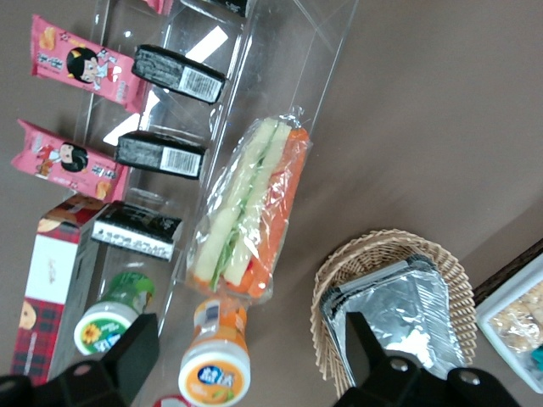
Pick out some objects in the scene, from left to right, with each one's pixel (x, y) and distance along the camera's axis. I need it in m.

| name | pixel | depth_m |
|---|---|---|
| pink snack packet | [50, 157] | 0.347 |
| pink snack packet | [57, 53] | 0.318 |
| red plaid box | [63, 260] | 0.334 |
| small black box | [121, 225] | 0.298 |
| small black box | [141, 149] | 0.279 |
| small black box | [161, 67] | 0.261 |
| orange bottle | [215, 367] | 0.244 |
| vegetable stick pack | [237, 247] | 0.207 |
| clear plastic organizer | [277, 59] | 0.402 |
| wicker basket | [368, 253] | 0.474 |
| silver foil packet | [405, 304] | 0.456 |
| white plastic tray | [529, 379] | 0.522 |

